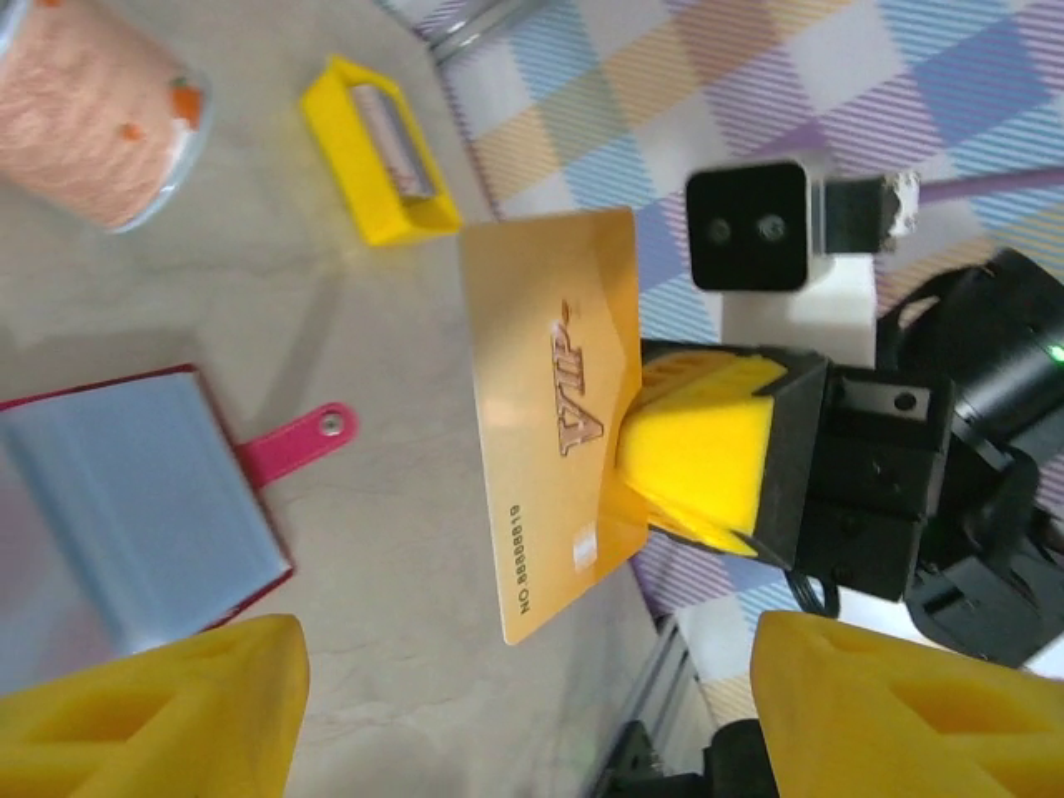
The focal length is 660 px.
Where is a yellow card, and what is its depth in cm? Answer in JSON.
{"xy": [552, 283], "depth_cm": 12.9}
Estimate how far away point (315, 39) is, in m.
0.513
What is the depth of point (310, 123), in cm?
45.5
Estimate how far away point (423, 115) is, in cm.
65.7
